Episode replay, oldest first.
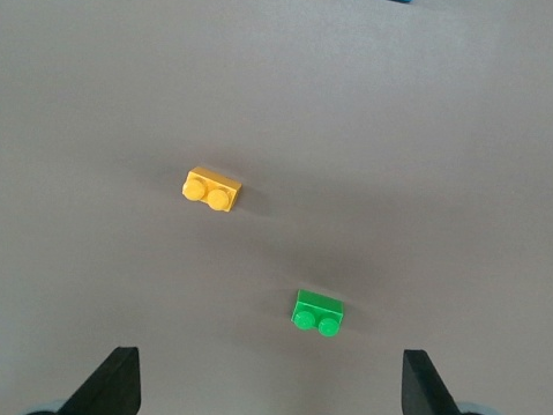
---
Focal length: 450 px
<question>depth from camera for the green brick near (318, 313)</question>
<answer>58.2 centimetres</answer>
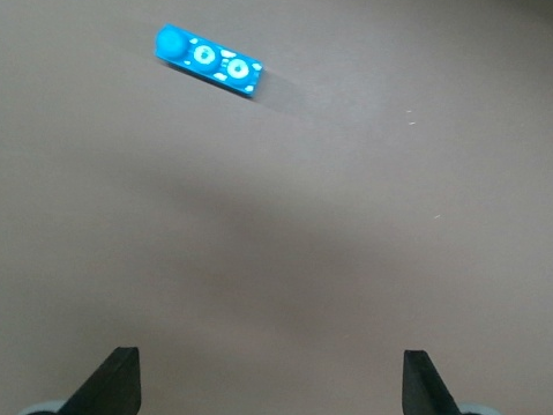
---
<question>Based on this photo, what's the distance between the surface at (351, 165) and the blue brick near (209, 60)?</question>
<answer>17.4 centimetres</answer>
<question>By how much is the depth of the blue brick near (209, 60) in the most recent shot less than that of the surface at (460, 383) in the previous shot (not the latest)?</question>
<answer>24.1 centimetres</answer>
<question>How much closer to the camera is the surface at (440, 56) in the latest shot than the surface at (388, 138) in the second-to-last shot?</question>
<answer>11.5 centimetres</answer>
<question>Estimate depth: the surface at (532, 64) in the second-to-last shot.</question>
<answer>51.5 centimetres</answer>
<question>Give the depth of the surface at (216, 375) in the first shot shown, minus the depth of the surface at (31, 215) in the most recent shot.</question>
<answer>19.5 centimetres</answer>
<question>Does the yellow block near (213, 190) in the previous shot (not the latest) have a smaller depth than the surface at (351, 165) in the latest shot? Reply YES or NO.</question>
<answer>NO</answer>
